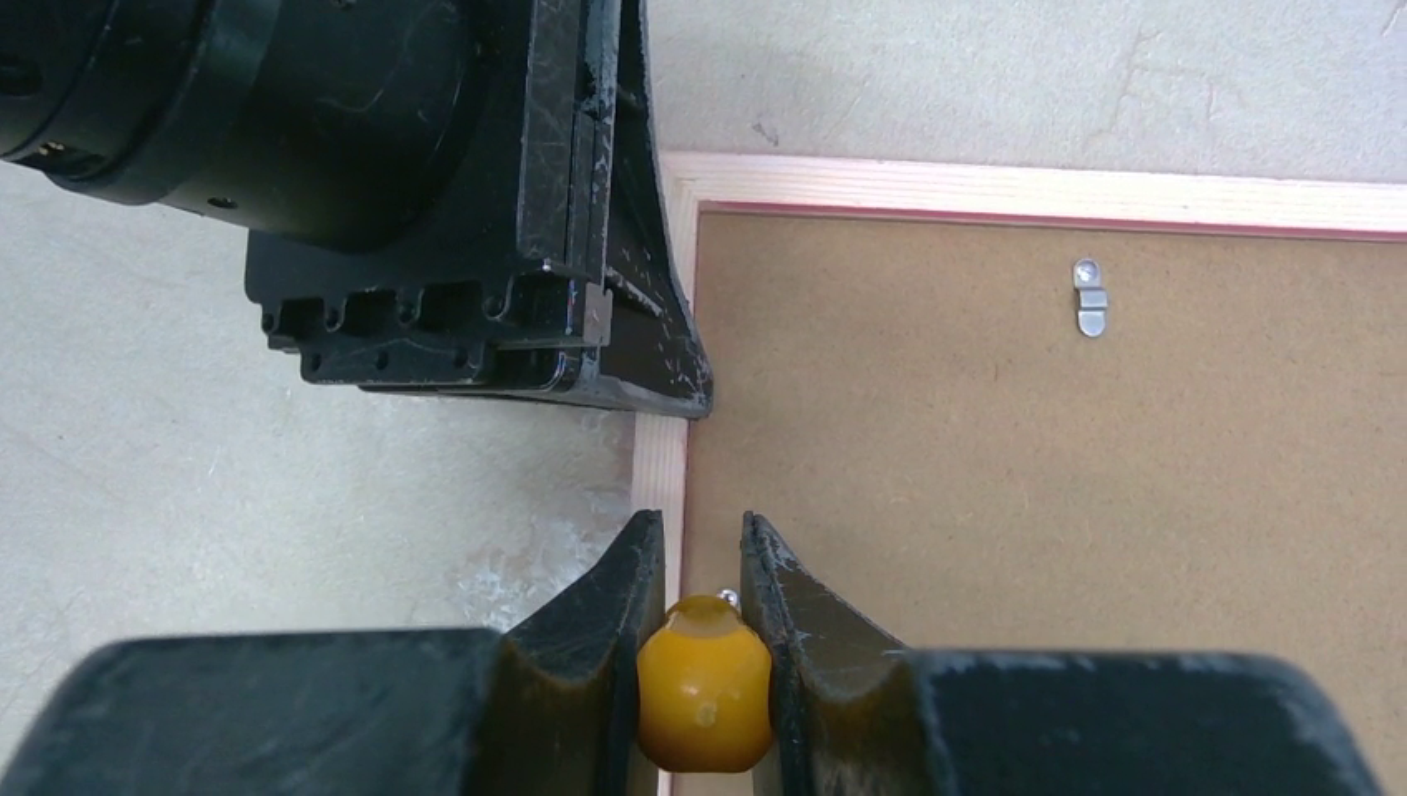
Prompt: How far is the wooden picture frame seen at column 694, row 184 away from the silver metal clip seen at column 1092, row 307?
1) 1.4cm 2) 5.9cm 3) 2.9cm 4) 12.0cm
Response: 4

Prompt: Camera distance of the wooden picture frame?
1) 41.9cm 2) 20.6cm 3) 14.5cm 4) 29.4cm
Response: 2

